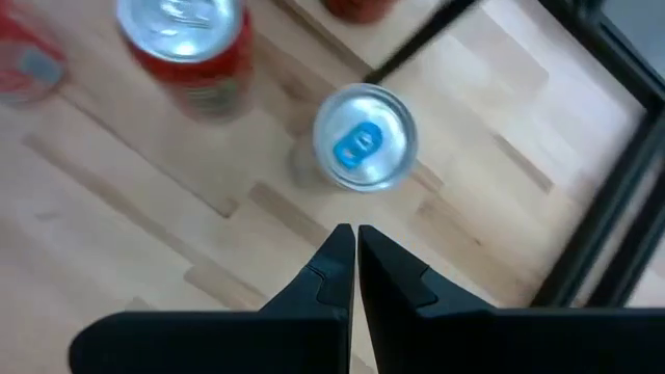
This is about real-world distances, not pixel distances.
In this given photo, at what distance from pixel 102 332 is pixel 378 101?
0.494 ft

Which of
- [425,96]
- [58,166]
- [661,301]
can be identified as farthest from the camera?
[661,301]

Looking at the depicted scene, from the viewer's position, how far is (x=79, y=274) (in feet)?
0.835

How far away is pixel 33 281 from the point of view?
0.249 m

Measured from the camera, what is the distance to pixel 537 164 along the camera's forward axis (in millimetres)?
330

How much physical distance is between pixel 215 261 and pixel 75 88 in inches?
6.81

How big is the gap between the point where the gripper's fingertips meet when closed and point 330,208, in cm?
18.4

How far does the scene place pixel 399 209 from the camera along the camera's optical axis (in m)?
0.304

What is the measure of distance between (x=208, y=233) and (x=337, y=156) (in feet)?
0.529

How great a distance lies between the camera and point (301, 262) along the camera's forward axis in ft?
0.940

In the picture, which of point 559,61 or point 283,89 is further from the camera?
point 559,61

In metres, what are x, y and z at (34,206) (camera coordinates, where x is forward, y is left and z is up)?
(0.251, 0.222, -0.017)

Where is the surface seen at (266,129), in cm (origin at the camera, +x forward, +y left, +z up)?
(28.6, 5.4, 4.6)

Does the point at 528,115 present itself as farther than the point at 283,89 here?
Yes

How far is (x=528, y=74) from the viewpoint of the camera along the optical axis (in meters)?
0.334

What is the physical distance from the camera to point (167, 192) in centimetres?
26.9

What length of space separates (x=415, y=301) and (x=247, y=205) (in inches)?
9.26

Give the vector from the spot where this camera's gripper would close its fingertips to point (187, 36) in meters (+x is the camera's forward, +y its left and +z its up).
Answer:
(0.051, 0.079, 0.088)

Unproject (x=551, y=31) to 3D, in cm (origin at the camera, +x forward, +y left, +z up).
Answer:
(34.1, -22.6, 15.5)

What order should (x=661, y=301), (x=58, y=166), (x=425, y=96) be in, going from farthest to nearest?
(x=661, y=301)
(x=425, y=96)
(x=58, y=166)

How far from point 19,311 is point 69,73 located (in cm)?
18.2

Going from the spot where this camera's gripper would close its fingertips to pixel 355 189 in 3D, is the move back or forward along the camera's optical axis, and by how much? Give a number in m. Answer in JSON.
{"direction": "forward", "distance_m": 0.051}

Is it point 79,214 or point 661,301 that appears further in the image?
point 661,301

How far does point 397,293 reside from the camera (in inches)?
2.58

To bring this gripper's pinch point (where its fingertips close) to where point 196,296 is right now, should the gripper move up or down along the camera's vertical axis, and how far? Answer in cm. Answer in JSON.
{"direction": "down", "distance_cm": 7.3}

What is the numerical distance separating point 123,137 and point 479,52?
328mm

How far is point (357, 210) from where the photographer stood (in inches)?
11.70
